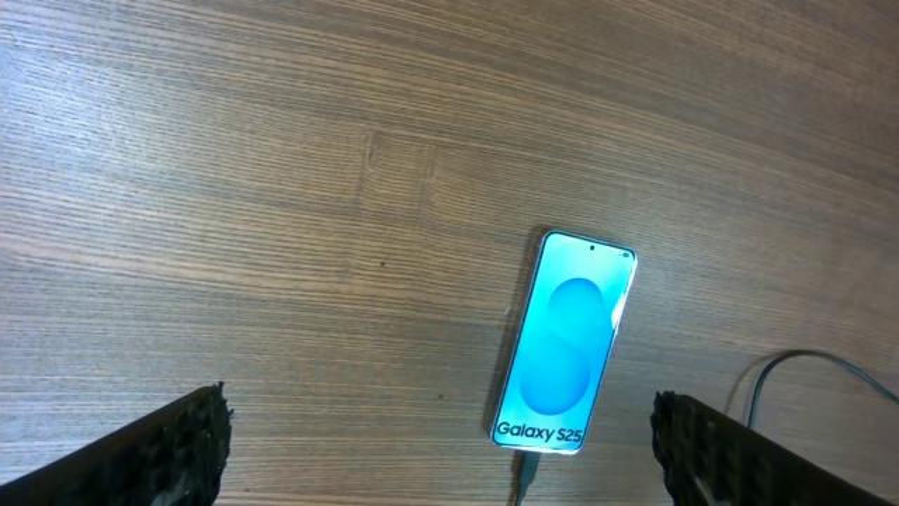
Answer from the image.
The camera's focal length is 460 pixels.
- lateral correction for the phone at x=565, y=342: 7.6 cm to the right
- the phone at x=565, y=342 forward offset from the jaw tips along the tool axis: 17.3 cm
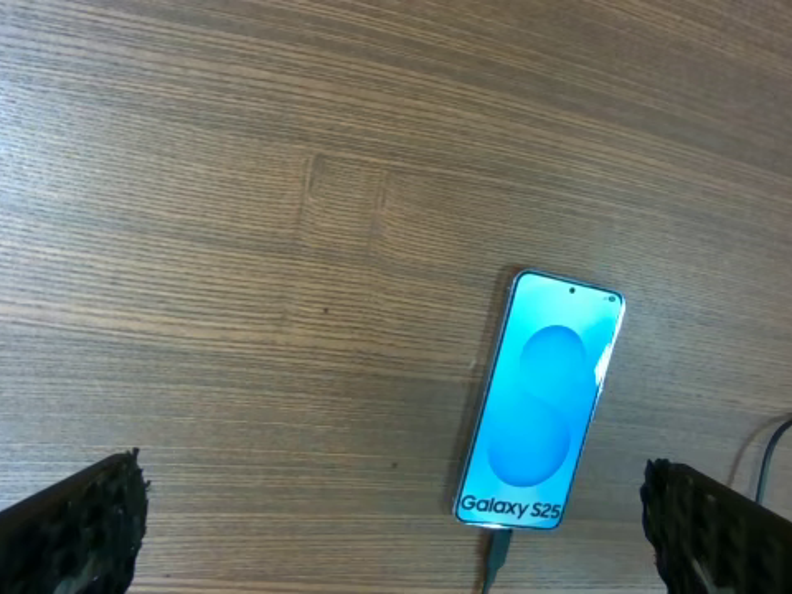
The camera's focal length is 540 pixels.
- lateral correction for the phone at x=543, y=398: 7.8 cm to the right
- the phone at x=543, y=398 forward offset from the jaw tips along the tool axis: 17.4 cm
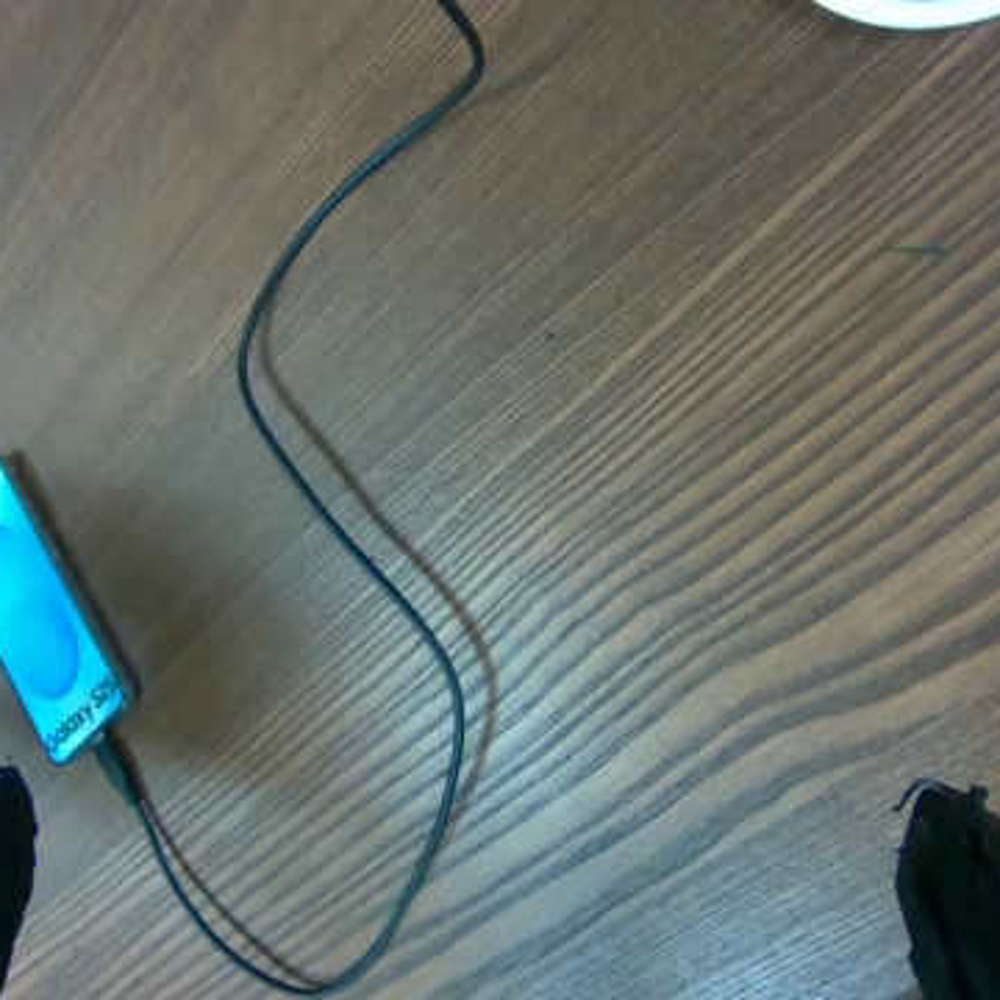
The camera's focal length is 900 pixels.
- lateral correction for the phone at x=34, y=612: 21.3 cm to the left
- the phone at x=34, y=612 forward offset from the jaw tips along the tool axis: 30.0 cm
